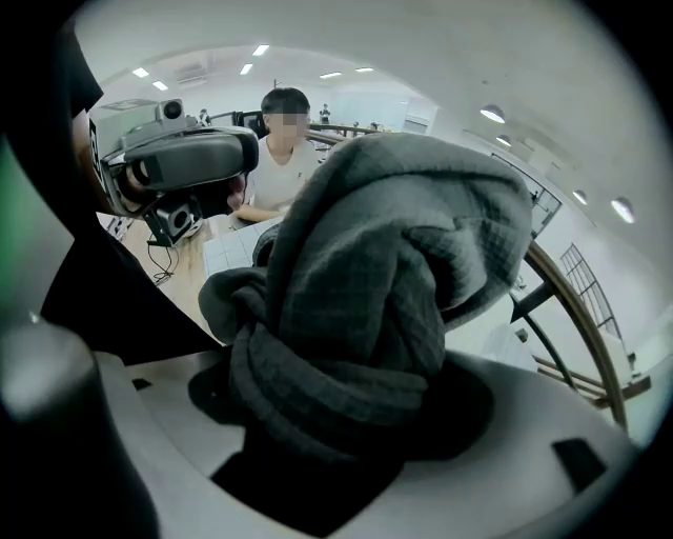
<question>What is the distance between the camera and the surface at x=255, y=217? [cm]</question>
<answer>Looks like 71.7 centimetres.</answer>
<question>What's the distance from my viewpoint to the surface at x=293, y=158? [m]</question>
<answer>Depth: 0.707 metres.</answer>
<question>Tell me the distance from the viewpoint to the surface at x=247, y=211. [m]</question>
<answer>It's roughly 0.707 metres from the lens.</answer>
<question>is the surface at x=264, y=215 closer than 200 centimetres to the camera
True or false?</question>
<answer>true</answer>
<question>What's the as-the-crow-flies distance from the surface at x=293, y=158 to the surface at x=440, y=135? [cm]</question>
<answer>It comes to 588.6 centimetres.</answer>
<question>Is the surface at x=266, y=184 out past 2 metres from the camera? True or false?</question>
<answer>false</answer>
